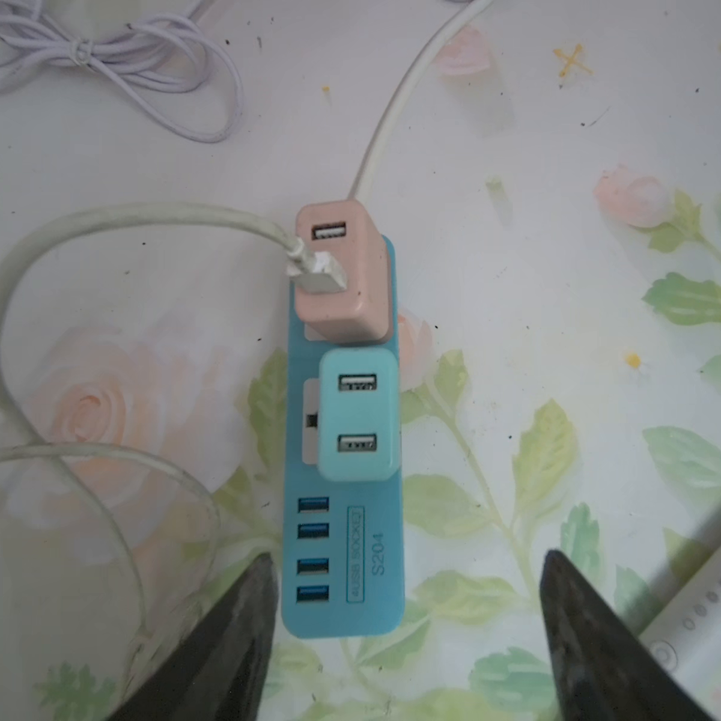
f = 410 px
Would the mint adapter at column 357, row 414 turn out too wide for fingers spreading to 2in?
a: No b: Yes
a
The pink adapter at column 357, row 306 remains still. In the picture, must the blue power strip travel down or up to get to it?
a: up b: down
a
in the picture, is the USB plug down or up relative to the blue power strip?
a: up b: down
a
For moving the USB plug to the mint adapter at column 357, row 414, state the direction in the image: up or down.
a: down b: up
a
